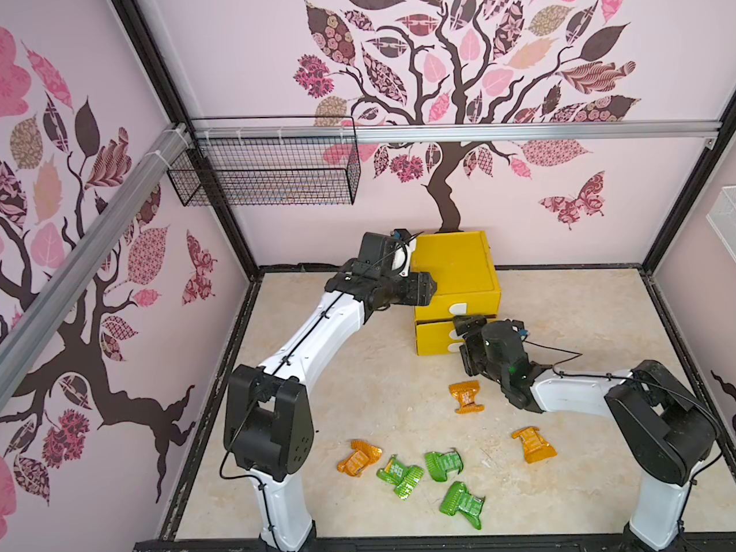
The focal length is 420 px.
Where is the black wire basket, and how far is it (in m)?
(223, 162), 1.070 m
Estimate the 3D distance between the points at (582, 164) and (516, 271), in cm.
35.0
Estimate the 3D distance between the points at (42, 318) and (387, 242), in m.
0.492
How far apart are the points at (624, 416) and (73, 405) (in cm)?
81.4
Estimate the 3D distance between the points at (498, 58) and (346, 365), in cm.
76.0
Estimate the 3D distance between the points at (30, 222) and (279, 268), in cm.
69.1
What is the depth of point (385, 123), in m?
0.965
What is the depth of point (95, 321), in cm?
70.0
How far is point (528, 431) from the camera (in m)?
0.900
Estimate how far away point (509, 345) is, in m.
0.725
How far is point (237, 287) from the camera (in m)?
1.209
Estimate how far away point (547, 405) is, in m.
0.684
